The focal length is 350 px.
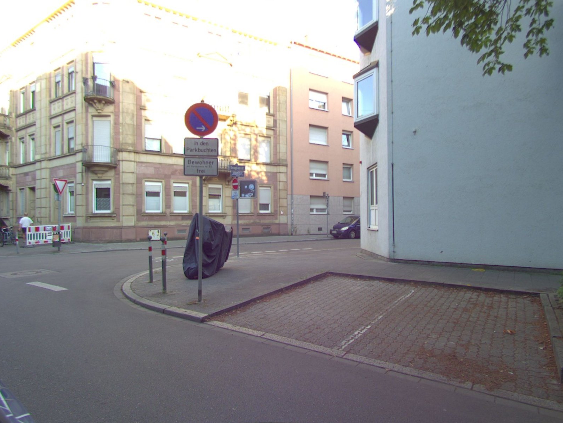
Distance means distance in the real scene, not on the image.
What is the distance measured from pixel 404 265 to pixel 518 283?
112 inches

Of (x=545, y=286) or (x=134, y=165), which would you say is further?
(x=134, y=165)

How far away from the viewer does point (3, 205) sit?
25.9 metres

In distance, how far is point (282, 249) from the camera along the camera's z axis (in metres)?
17.3

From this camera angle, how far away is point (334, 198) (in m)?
28.6

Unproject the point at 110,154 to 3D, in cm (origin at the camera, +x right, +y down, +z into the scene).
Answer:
(-961, -312, 1952)

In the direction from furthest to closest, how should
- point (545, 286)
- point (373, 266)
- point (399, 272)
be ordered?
point (373, 266) → point (399, 272) → point (545, 286)

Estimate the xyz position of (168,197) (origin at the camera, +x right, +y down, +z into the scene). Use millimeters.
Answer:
(-6863, -827, 21251)

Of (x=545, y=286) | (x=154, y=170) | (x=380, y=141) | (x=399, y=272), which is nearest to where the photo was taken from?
(x=545, y=286)

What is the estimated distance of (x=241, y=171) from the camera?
496 inches

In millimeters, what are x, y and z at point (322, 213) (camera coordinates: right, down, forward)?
(3324, 181, 28361)

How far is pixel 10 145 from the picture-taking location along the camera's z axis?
25151 mm

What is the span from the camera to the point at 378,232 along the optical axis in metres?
11.2

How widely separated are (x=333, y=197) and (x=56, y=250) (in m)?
19.5

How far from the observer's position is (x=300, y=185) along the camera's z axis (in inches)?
1054

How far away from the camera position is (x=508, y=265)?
8.51m

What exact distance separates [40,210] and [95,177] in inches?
254

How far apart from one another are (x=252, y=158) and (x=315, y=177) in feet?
19.8

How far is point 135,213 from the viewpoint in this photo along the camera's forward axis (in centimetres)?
2008

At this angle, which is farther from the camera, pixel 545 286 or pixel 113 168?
pixel 113 168

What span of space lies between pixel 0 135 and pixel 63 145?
935 cm

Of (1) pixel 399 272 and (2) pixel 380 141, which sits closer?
(1) pixel 399 272

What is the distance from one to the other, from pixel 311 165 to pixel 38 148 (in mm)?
19014
